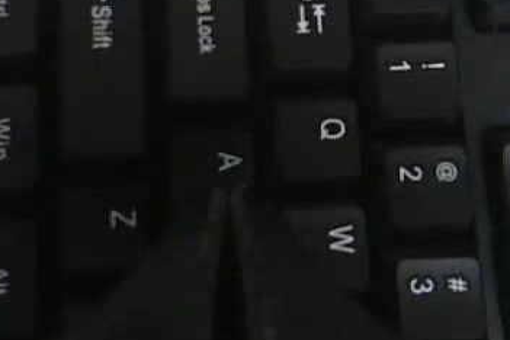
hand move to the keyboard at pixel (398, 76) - 1.2 inches right, then 1.1 inches up, then 0.8 inches forward
